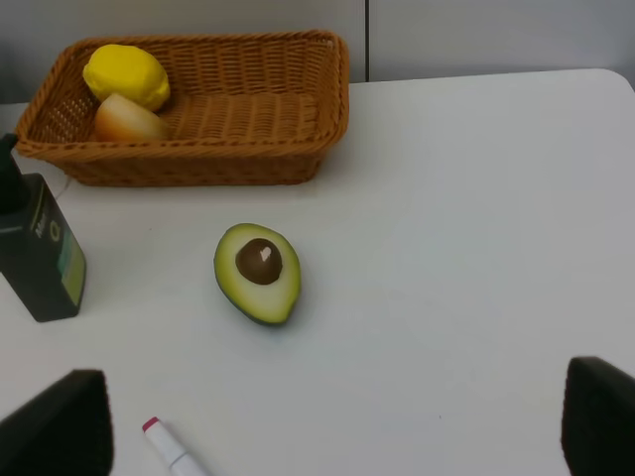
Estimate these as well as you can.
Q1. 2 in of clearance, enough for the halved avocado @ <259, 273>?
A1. no

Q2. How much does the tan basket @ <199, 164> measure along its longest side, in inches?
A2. Roughly 11.9 in.

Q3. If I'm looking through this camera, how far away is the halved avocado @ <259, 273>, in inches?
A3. Estimated at 17.4 in.

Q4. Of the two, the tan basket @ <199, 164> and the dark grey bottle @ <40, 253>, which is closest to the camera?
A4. The dark grey bottle.

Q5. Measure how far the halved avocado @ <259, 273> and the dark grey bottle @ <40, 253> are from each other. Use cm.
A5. I'd say 15.2 cm.

